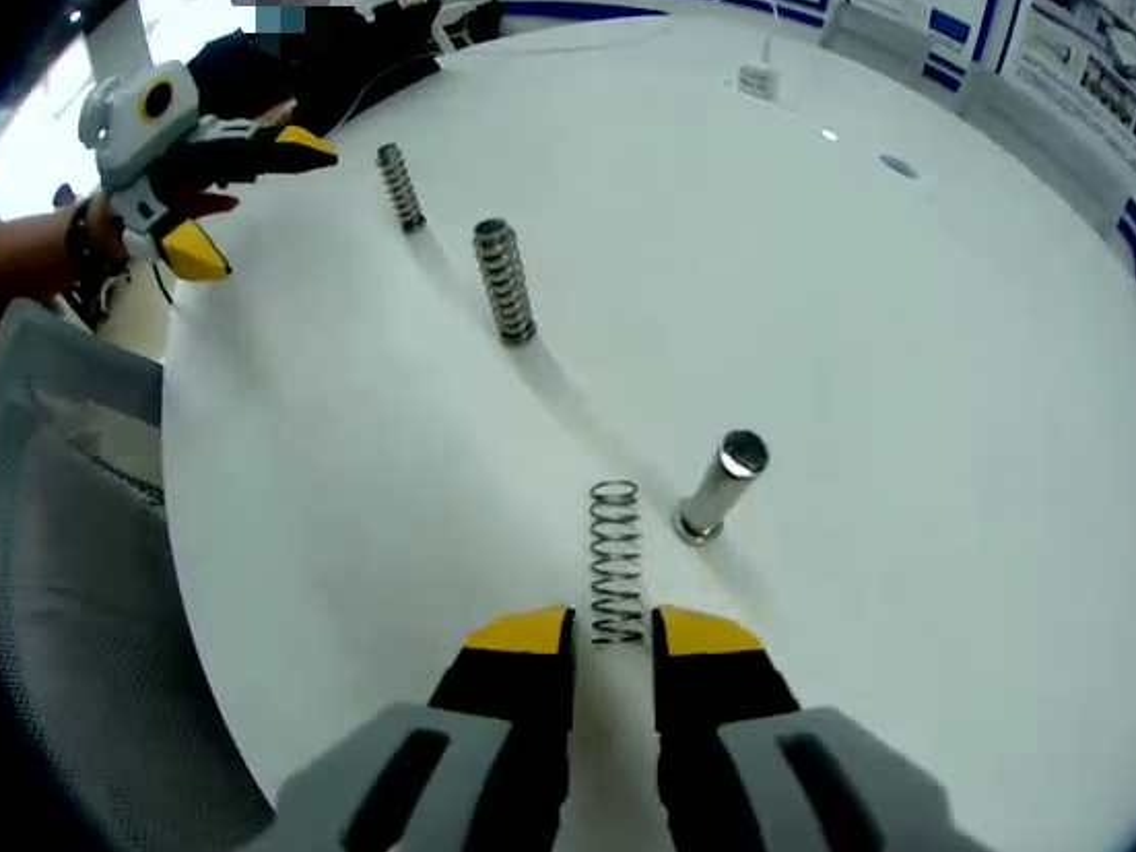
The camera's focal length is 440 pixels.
- Where the bare pin at pixel (716, 487) currently is, that's where the loose spring at pixel (613, 560) should go; what's the move in the camera's left/right, up/down and forward/back directions? Report lengths in cm. Positive means right and up and forward.
= (2.4, 3.0, -3.5)
- Does the loose spring have a width larger than 3 centimetres? Return a boolean.
= False
